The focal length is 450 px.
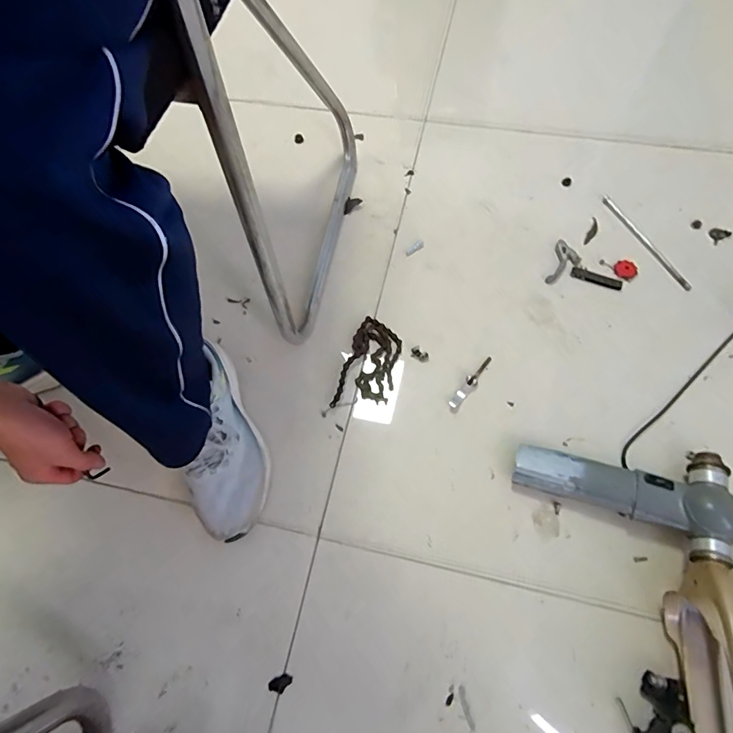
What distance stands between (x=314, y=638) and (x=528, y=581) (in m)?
0.27

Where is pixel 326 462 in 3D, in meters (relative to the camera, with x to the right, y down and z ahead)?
(-0.055, 0.133, 0.626)

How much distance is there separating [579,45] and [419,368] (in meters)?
1.77

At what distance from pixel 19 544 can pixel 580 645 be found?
0.72m

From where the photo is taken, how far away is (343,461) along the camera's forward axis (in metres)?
0.63

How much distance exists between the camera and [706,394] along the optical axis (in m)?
0.64

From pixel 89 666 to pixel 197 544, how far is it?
17.2 centimetres

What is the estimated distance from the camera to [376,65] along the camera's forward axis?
1.89 m

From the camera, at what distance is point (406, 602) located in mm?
553

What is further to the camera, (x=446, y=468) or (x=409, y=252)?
(x=409, y=252)

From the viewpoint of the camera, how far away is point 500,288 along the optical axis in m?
0.73

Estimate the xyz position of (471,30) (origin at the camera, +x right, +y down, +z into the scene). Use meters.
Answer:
(0.437, -1.393, 1.870)

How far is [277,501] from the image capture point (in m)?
0.60

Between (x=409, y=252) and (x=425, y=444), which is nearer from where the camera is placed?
(x=425, y=444)

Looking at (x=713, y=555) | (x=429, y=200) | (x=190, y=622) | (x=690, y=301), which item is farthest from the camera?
(x=429, y=200)

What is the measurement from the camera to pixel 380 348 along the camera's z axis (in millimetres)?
689

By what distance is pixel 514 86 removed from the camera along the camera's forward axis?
184.2 centimetres

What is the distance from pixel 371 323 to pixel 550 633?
0.46 meters

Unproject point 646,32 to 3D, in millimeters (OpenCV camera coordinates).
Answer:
(999, -1191, 1613)

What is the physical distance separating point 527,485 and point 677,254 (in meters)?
0.47

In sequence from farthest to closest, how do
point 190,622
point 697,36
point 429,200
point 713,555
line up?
point 697,36, point 429,200, point 190,622, point 713,555

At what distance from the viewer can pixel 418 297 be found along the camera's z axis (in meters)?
0.73

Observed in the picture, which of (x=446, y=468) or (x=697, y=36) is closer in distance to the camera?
(x=446, y=468)
